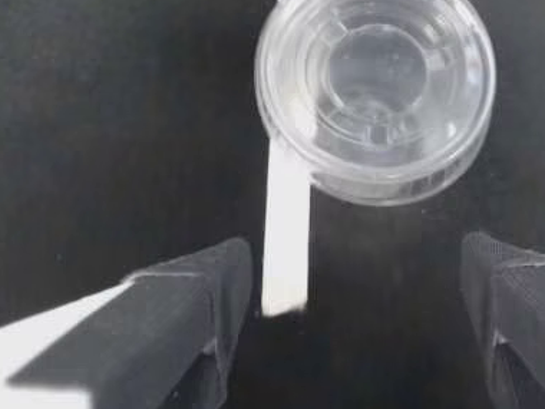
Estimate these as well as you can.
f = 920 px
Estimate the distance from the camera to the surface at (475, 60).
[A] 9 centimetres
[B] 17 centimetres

[B] 17 centimetres

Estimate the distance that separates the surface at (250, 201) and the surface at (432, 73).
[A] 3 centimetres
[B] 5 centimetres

[B] 5 centimetres

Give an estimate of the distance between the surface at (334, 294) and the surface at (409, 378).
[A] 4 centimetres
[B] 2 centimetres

[B] 2 centimetres

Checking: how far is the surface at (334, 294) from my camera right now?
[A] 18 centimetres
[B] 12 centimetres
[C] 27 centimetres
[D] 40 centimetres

[A] 18 centimetres

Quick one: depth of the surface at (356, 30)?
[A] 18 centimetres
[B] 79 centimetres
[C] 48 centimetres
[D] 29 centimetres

[A] 18 centimetres

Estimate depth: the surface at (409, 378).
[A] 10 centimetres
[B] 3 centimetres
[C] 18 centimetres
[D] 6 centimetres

[C] 18 centimetres

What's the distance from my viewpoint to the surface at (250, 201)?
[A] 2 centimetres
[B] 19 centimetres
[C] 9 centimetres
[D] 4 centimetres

[B] 19 centimetres

